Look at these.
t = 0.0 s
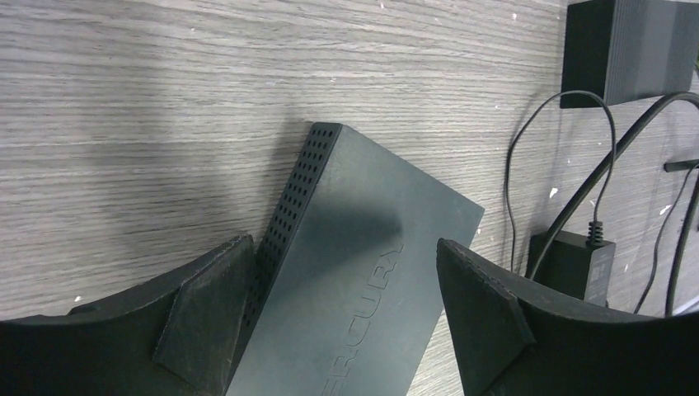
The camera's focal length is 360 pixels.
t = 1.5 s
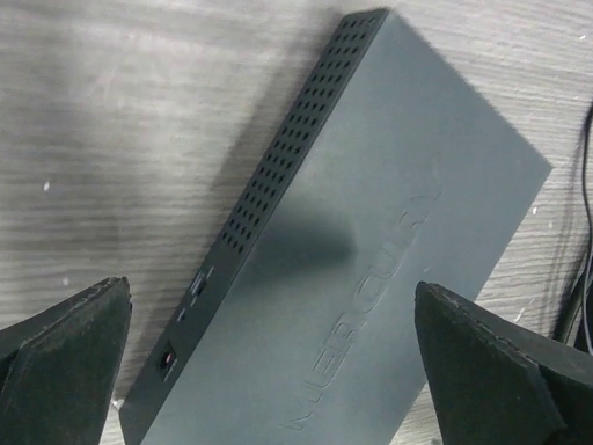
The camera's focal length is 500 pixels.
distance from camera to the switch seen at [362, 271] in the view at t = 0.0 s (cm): 15.4
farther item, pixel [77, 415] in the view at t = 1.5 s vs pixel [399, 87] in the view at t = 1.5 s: pixel [399, 87] in the view at t = 1.5 s
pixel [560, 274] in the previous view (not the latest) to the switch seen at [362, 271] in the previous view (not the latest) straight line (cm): 17.0
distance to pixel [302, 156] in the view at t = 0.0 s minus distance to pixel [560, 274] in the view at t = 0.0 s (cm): -9.4
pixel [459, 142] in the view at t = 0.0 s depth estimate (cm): 20.4
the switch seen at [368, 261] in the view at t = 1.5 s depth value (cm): 17.0
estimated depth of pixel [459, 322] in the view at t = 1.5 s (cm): 11.1
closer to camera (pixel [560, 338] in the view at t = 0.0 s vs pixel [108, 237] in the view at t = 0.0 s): pixel [560, 338] in the view at t = 0.0 s
